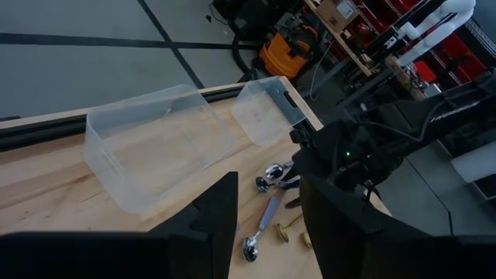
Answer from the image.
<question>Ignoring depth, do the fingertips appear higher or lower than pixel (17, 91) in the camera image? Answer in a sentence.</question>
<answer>In the camera image, the fingertips appear lower than pixel (17, 91).</answer>
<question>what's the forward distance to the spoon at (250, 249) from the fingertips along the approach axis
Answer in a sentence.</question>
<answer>Along the gripper's pointing direction, the spoon at (250, 249) lies ahead of the fingertips by 23.0 cm.</answer>
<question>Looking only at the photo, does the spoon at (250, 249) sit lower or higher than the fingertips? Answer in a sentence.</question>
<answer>The spoon at (250, 249) is lower in the photo.</answer>
